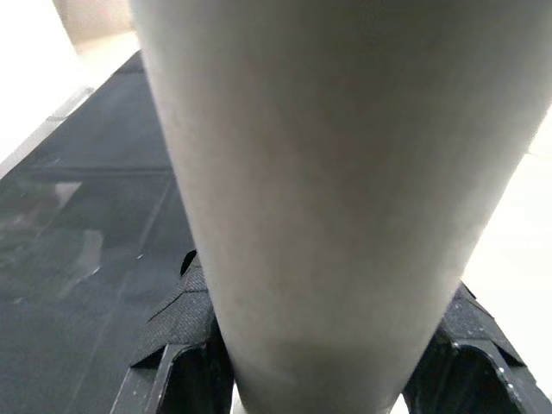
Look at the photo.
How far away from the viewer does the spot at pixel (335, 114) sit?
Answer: About 0.036 m.
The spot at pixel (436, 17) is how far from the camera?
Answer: About 0.032 m.
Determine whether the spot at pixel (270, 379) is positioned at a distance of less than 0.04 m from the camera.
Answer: No.
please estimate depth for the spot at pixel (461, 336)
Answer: About 0.059 m.
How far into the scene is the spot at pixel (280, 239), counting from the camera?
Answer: About 0.046 m.
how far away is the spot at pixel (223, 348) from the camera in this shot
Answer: About 0.064 m.
